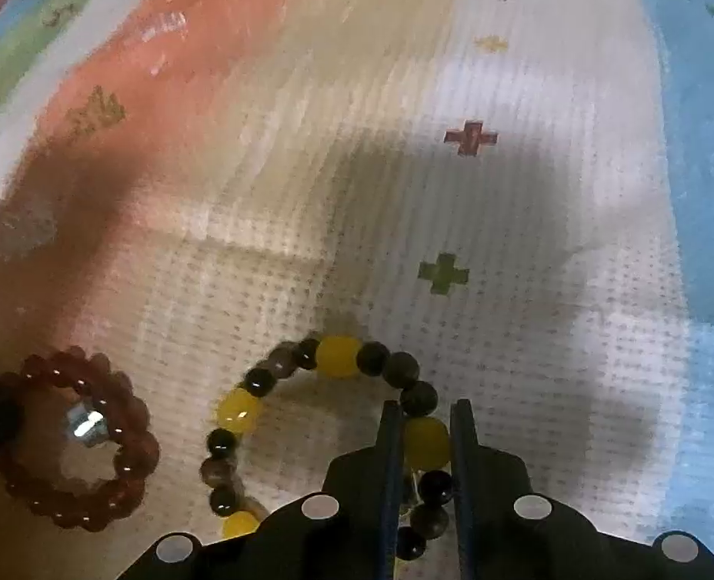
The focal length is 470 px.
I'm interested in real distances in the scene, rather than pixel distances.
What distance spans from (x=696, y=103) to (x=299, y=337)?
0.206m

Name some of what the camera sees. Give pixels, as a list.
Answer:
- red bracelet (127, 457)

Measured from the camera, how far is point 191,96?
20.2cm

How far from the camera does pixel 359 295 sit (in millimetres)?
153

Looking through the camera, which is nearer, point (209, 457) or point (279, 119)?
point (209, 457)

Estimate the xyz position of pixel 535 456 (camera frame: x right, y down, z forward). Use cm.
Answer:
(5.1, 4.9, 12.4)

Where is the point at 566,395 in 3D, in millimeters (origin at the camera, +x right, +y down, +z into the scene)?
(62, 32, 129)

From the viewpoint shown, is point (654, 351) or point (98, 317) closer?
point (654, 351)

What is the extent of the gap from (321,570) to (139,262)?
0.140 m

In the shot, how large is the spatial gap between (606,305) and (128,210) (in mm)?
185

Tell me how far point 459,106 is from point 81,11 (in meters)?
0.302

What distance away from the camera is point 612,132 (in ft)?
0.544

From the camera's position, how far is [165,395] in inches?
5.84

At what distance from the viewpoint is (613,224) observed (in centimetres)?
14.9

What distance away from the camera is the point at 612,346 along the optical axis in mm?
132

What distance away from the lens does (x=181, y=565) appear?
2.53 inches

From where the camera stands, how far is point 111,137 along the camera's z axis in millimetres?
199

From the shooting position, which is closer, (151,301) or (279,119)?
(151,301)
